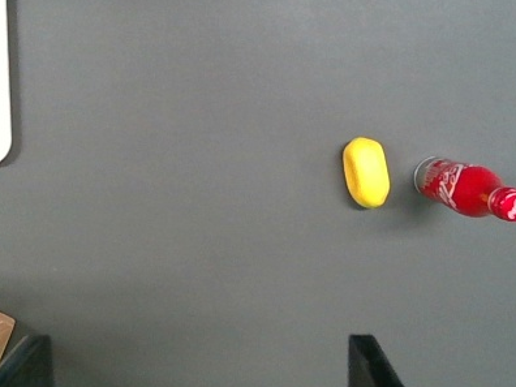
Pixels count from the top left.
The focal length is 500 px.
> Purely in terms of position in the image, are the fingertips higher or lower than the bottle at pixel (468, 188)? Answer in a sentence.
In the image, the fingertips appear lower than the bottle at pixel (468, 188).
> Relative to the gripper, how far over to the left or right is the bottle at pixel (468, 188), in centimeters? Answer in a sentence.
The left/right displacement of the bottle at pixel (468, 188) relative to the tool tip is 24 centimeters to the right.
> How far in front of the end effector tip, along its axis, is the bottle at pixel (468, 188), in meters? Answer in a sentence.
The remaining forward travel before the fingers are even with the bottle at pixel (468, 188) is 0.32 meters.
